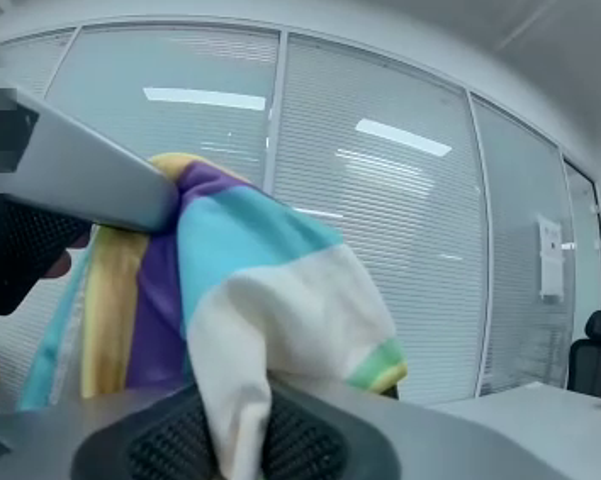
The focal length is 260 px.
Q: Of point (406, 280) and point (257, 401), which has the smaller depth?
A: point (257, 401)
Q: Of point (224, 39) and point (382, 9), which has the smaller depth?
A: point (224, 39)
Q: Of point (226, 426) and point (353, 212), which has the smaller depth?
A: point (226, 426)
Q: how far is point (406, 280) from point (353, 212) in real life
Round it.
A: 13 in
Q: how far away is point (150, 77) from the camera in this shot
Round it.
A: 32 in
